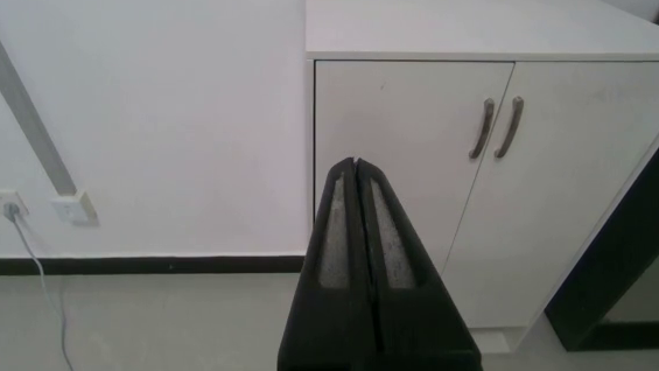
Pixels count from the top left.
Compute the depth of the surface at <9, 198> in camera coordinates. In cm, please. 89.3 cm.
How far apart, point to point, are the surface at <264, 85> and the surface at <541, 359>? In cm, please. 95.1 cm.
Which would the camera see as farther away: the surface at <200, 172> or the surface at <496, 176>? The surface at <200, 172>.
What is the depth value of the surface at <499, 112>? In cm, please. 50.1 cm.
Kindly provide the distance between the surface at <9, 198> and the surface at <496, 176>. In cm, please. 106.4 cm.
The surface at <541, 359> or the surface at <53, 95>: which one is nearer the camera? The surface at <53, 95>.
